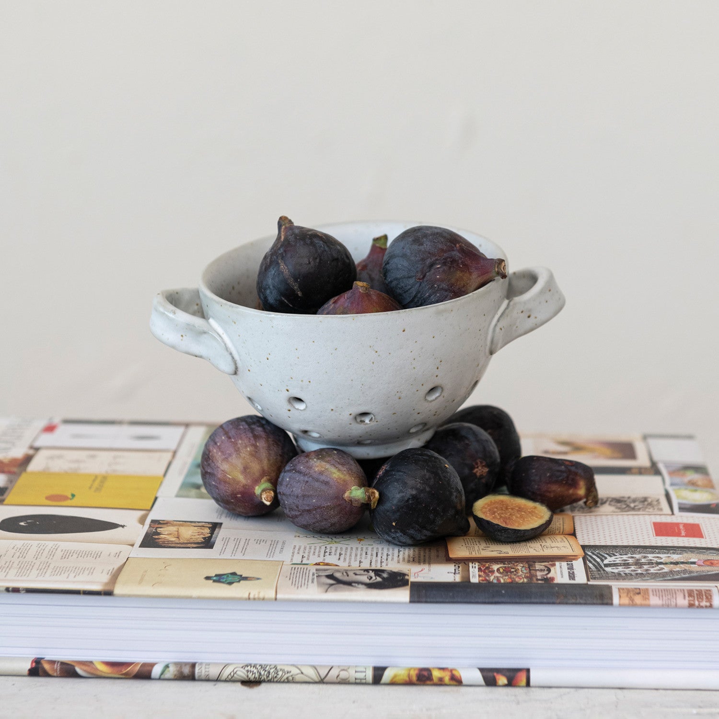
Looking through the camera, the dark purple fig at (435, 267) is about 565 mm away.
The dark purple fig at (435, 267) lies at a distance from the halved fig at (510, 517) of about 109 mm.
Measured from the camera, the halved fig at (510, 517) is 569 mm away.
